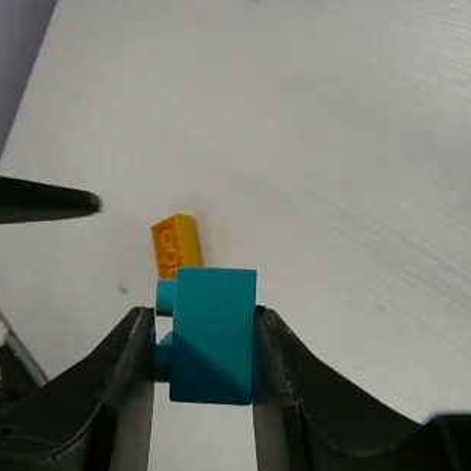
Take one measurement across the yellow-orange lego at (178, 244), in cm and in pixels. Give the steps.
Actual size: about 3.7 cm
Edges: (155, 250), (197, 241)
Size in the image = sqrt((197 - 155)^2 + (250 - 241)^2) = 43 px
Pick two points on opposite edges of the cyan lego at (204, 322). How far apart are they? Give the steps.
Actual size: about 3.0 cm
Edges: (201, 401), (207, 266)
Size in the image = sqrt((207 - 201)^2 + (401 - 266)^2) = 135 px
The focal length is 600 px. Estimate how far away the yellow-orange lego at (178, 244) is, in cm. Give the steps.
Depth = focal length * actual size / size in the image = 600 * 3.7 / 43 = 51.6 cm
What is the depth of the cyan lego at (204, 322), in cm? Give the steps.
Depth = focal length * actual size / size in the image = 600 * 3.0 / 135 = 13.3 cm
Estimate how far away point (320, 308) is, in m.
0.409
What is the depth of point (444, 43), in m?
0.368
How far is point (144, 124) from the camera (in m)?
0.549
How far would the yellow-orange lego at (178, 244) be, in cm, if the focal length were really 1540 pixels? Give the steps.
Depth = focal length * actual size / size in the image = 1540 * 3.7 / 43 = 132.5 cm
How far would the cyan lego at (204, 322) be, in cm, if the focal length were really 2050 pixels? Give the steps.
Depth = focal length * actual size / size in the image = 2050 * 3.0 / 135 = 45.6 cm
